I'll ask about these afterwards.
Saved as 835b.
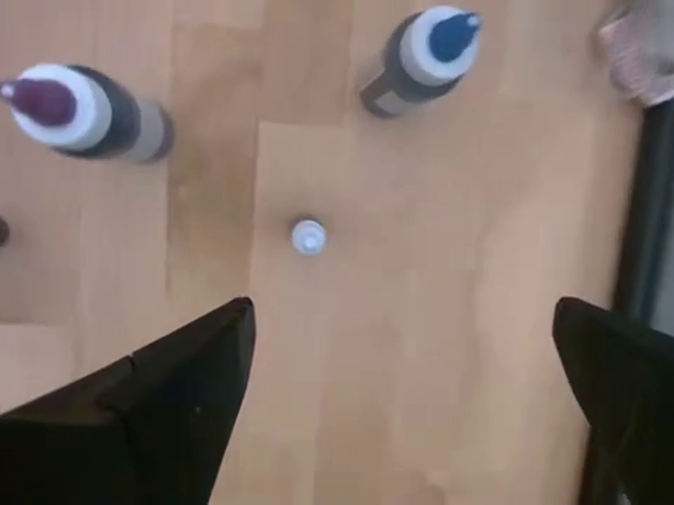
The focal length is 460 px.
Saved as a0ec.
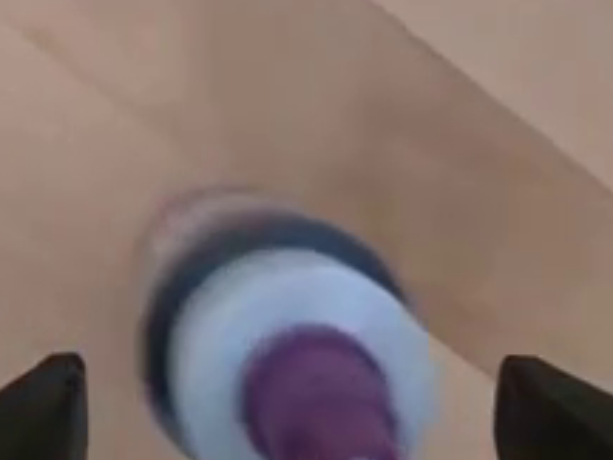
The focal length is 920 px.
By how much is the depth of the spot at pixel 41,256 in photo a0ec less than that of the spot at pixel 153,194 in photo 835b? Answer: 7cm
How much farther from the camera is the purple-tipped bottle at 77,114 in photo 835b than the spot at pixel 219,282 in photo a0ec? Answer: 6cm
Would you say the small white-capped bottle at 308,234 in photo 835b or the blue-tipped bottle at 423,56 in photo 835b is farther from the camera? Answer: The small white-capped bottle
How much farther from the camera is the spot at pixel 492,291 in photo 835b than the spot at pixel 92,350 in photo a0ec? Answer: 10cm
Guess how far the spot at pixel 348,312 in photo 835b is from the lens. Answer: Approx. 28cm
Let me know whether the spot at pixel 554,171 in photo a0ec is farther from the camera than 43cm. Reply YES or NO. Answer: NO
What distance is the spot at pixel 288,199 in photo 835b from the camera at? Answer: Approx. 26cm
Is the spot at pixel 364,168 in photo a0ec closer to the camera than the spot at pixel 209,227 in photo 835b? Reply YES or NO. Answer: YES
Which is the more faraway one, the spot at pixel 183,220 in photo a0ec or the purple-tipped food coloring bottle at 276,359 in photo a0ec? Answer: The spot at pixel 183,220 in photo a0ec
